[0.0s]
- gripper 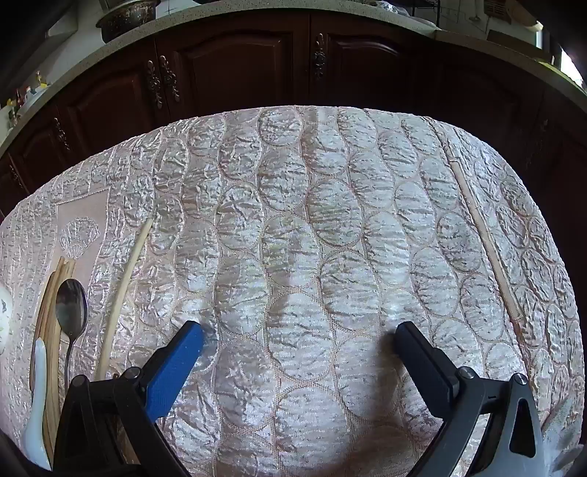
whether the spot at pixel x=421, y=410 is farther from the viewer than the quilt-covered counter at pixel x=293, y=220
Nope.
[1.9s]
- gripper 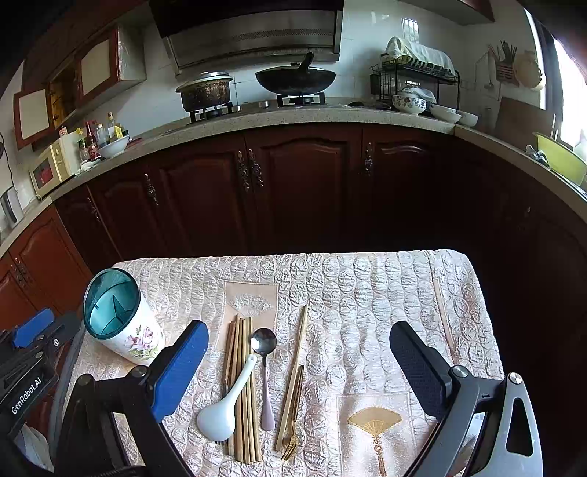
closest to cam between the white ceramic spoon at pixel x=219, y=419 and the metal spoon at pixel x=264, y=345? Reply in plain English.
Closer: the white ceramic spoon
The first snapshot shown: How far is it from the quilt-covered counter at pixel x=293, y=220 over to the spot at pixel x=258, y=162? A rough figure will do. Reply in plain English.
5 centimeters
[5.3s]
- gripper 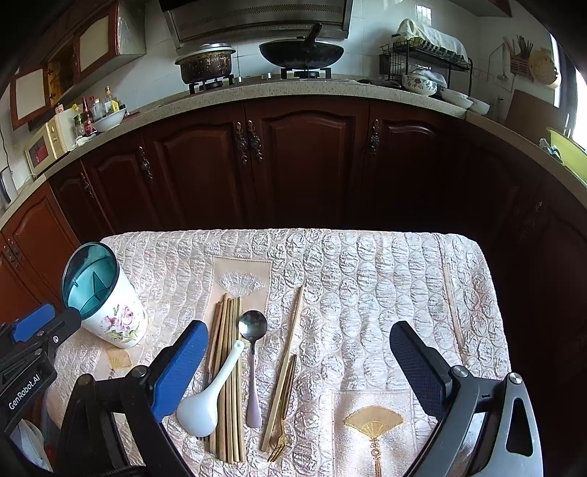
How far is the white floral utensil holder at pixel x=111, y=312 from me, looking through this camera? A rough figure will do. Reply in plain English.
Approximately 22 centimeters.
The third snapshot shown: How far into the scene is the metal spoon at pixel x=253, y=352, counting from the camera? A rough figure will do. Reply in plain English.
28 centimeters, roughly.
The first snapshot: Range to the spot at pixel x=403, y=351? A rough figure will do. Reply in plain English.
Looks like 9 centimeters.
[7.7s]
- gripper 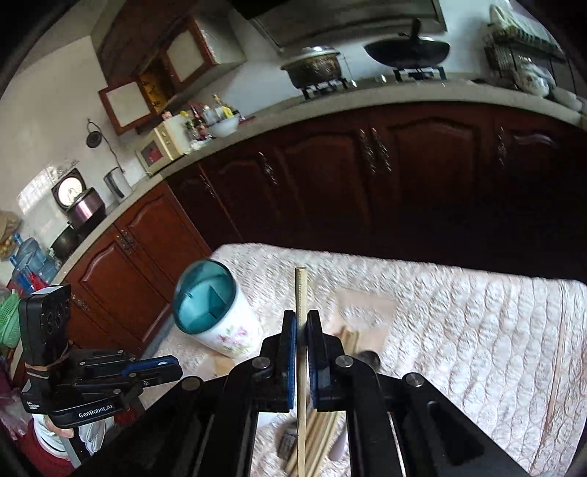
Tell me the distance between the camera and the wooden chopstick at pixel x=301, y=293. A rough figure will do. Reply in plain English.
Estimated at 11 centimeters.
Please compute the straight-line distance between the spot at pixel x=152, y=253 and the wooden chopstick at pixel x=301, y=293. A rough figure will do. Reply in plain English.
They're about 138 centimeters apart.
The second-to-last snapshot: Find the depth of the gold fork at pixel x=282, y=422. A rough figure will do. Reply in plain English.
Close to 21 centimeters.
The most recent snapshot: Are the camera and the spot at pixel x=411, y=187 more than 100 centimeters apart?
Nope.
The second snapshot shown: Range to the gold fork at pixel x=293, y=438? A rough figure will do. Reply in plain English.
About 23 centimeters from the camera.
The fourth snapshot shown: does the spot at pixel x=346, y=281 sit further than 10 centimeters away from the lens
Yep.
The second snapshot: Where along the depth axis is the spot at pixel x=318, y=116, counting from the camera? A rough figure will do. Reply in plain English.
62 centimeters.
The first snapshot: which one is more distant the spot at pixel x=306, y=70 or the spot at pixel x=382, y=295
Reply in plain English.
The spot at pixel x=306, y=70 is the farther one.
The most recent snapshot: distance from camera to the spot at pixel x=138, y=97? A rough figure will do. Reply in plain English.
Depth: 98 centimeters.
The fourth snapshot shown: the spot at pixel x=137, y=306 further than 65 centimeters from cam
Yep.
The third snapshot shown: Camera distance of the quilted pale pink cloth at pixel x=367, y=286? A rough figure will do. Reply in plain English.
33 centimeters or so.
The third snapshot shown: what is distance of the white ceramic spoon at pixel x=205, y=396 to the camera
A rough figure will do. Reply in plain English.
Approximately 24 centimeters.
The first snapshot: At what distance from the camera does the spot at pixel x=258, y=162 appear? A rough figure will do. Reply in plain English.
Estimated at 14 centimeters.
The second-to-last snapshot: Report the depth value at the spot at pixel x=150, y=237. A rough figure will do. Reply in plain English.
That's 38 centimeters.
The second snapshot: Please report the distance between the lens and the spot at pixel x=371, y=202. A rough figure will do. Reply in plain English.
Estimated at 85 centimeters.
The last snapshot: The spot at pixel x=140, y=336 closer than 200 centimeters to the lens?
Yep.
